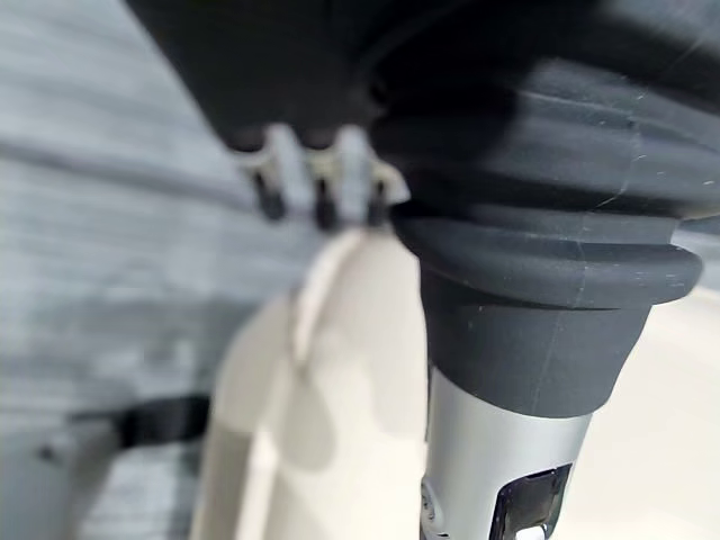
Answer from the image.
In this photo, does the spot at [684, 28] lie less than 0.03 meters from the point the shot was taken from? Answer yes or no.
No
Between the spot at [527, 344] and the spot at [684, 28], how far is it?
0.055 meters
depth from camera for the spot at [525, 473]
0.086 meters
Distance of the spot at [249, 104] from camera < 0.13 meters? Answer yes or no.
Yes
From the camera, how far is the spot at [388, 154]?
0.069 meters
